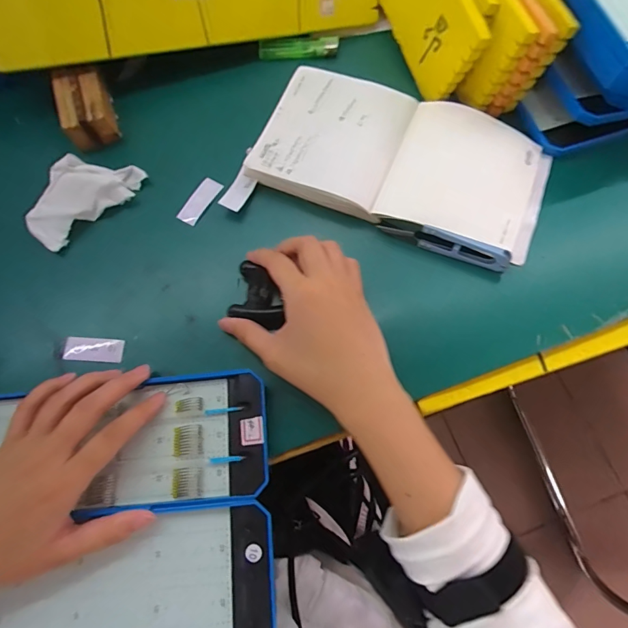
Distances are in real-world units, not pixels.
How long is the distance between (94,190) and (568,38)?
1.315 feet

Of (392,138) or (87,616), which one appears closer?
(87,616)

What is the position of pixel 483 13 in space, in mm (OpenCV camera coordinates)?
(133, -235, 330)

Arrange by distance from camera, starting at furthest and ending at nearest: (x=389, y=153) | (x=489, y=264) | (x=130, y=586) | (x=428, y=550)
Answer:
(x=389, y=153) → (x=489, y=264) → (x=130, y=586) → (x=428, y=550)

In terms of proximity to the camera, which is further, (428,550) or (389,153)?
(389,153)

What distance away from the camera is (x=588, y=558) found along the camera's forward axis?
899 mm

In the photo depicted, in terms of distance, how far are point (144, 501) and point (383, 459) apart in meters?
0.166

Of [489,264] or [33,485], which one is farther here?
[489,264]

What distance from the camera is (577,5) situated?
0.324 metres

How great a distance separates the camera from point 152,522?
0.282m

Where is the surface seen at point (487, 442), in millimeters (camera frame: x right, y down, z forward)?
(411, 306, 1003)

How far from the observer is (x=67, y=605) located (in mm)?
274

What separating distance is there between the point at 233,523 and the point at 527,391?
35.88 inches

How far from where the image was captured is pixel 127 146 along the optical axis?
0.395 meters

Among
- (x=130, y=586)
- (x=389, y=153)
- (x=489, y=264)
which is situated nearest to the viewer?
(x=130, y=586)

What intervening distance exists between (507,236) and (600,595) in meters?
0.960

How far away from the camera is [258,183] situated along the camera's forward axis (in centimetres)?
36.4

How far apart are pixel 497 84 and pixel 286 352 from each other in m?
0.289

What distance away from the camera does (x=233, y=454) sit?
0.295 meters

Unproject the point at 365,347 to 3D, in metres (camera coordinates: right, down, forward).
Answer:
(0.033, 0.022, 0.269)

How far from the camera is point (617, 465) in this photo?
980 millimetres

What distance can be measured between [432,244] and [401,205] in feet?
0.140

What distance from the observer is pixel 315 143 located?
0.360 metres
